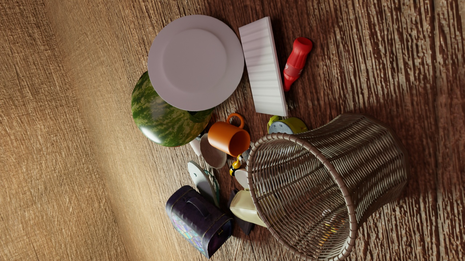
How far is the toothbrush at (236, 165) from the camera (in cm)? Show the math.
Edge pixels: (242, 156), (230, 174)
Physical size parallel to the image plane ≈ 6.3 cm
Size in the image = √((242 - 230)² + (174 - 156)²) = 22 px
Focal length ≈ 330 px
Depth = focal length × physical size / size in the image = 330 × 6.3 / 22 = 94.5 cm
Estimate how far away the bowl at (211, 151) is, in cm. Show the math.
Edge pixels: (201, 138), (225, 164)
Physical size parallel to the image plane ≈ 11.1 cm
Size in the image = √((225 - 201)² + (164 - 138)²) = 35 px
Depth = focal length × physical size / size in the image = 330 × 11.1 / 35 = 104.7 cm
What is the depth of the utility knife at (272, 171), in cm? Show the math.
Edge pixels: (251, 173), (290, 170)
Physical size parallel to the image plane ≈ 10.4 cm
Size in the image = √((290 - 251)² + (173 - 170)²) = 39 px
Depth = focal length × physical size / size in the image = 330 × 10.4 / 39 = 88.0 cm
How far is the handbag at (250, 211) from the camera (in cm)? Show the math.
Edge pixels: (246, 189), (265, 227)
Physical size parallel to the image plane ≈ 11.5 cm
Size in the image = √((265 - 246)² + (227 - 189)²) = 42 px
Depth = focal length × physical size / size in the image = 330 × 11.5 / 42 = 90.4 cm
